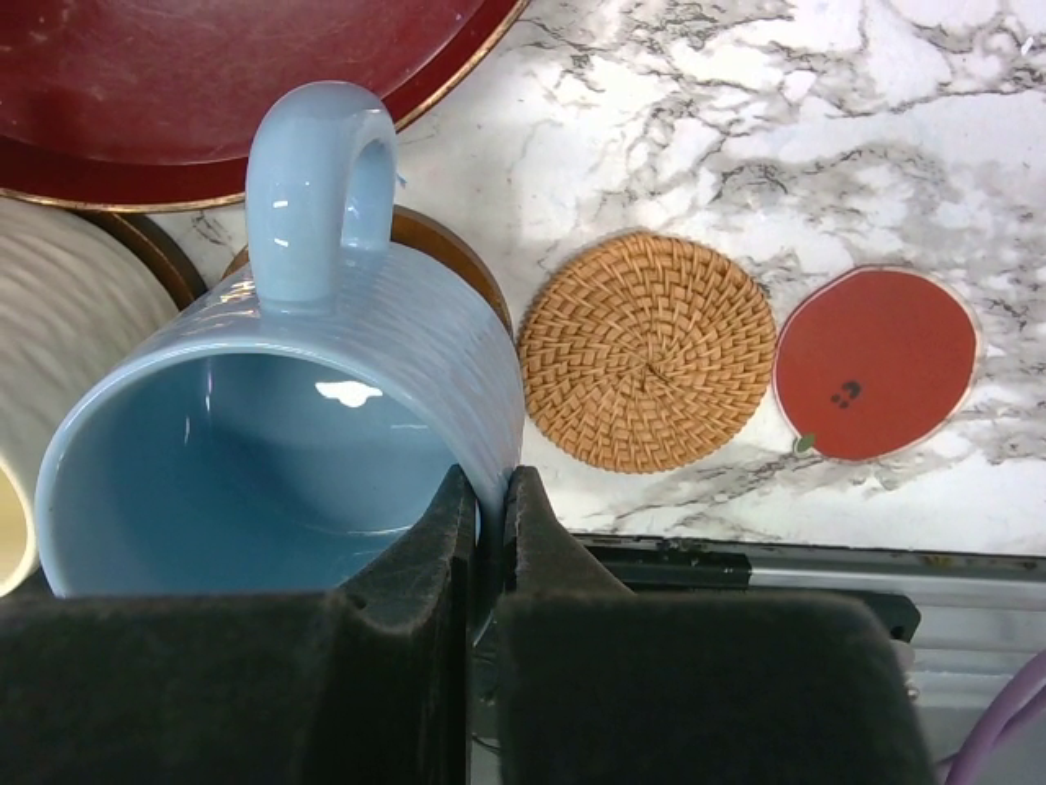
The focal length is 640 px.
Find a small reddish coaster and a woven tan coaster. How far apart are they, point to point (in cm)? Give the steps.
Small reddish coaster: at (876, 352), depth ≈ 25.2 cm
Woven tan coaster: at (648, 336), depth ≈ 23.9 cm
Offset in the image plane ≈ 9.4 cm
Depth offset = 25.2 − 23.9 = 1.3 cm
Total distance = √(offset in the image plane² + depth offset²) = √(9.4² + 1.3²) = 9.5 cm
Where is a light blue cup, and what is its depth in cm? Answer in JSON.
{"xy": [278, 434], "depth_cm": 17.5}
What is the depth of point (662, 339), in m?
0.241
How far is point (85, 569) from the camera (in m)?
0.129
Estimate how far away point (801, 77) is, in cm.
20.7
